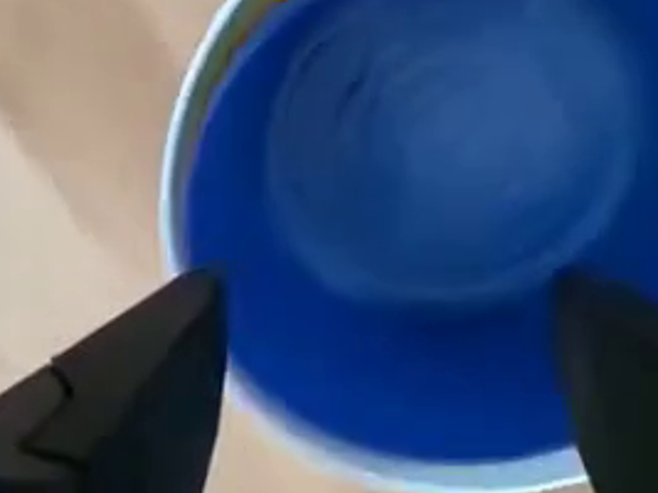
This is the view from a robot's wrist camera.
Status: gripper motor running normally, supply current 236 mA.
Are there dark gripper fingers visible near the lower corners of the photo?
Yes, a dark finger shows at both the lower left and the lower right.
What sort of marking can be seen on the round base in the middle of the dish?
It has a faint circular ring around it, with slightly cloudy, swirly smudges inside.
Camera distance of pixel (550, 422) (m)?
I'd estimate 0.20 metres.
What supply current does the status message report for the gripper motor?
The status message reports a supply current of 236 mA.
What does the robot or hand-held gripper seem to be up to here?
It seems to be reaching over a dish with its jaws open, perhaps to pick it up or set it down.
